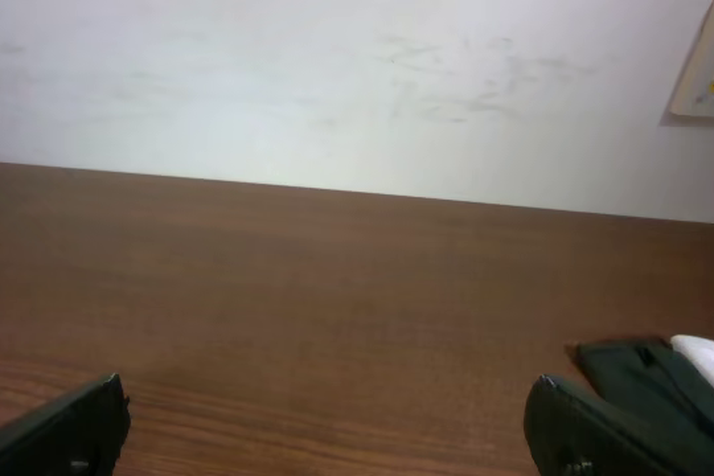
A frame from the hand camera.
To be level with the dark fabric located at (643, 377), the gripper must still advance 16.8 cm.
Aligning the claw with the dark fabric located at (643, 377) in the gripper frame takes 22.9 cm right and 15.0 cm down.
